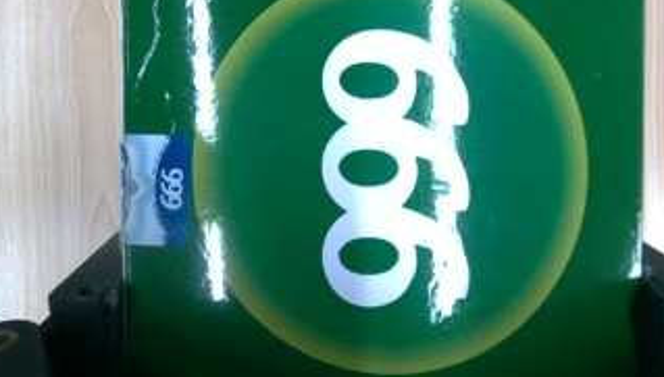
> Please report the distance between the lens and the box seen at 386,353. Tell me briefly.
70mm, roughly.
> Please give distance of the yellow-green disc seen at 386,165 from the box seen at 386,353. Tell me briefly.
They're about 29mm apart.
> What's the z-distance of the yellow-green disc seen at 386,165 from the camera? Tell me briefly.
It's about 69mm away.
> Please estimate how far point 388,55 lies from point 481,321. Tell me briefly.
44mm or so.
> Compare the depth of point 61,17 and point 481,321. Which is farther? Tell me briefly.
Looks like point 61,17.
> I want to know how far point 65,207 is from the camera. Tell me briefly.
Estimated at 264mm.
